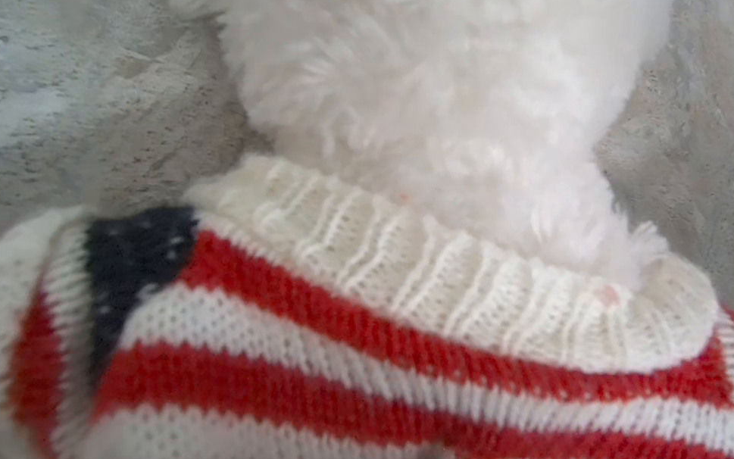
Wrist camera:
Determine whether the spot at pixel (x=538, y=8) is located at a distance greater than 0.05 metres from the camera. Answer yes or no. Answer: yes
Can you tell how far the spot at pixel (x=453, y=443) is from the camera, in m? Answer: 0.083 metres
How far is the spot at pixel (x=668, y=117) from where the picture was taken, in m? Answer: 0.227 metres
Has the spot at pixel (x=381, y=3) got more than 0.2 metres of space between it and the camera? Answer yes or no. Answer: no
